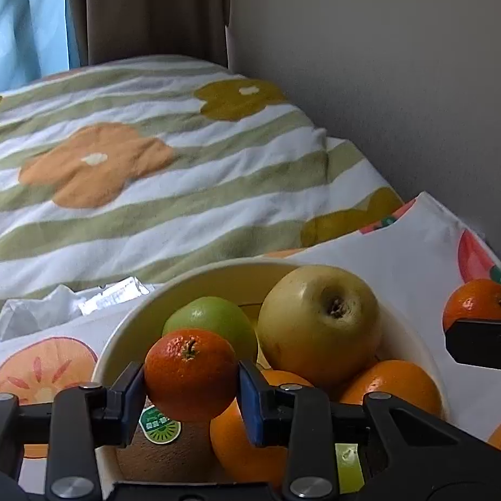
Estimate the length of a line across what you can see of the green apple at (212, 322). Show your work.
Real size ≈ 4.4 cm
Edges: (176, 311), (256, 337)
Size in pixels = √((256 - 176)² + (337 - 311)²) = 84 px
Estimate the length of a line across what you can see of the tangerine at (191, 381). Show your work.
Real size ≈ 3.4 cm
Edges: (191, 328), (191, 422)
Size in pixels = 422 - 328 = 94 px
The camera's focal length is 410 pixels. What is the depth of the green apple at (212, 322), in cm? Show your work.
Depth = focal length · real size / size in pixels = 410 · 4.4 / 84 = 21.5 cm
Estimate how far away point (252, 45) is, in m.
1.115
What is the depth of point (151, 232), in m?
0.600
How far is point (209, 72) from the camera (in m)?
1.023
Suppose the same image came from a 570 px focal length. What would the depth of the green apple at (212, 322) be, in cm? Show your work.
Depth = focal length · real size / size in pixels = 570 · 4.4 / 84 = 29.9 cm
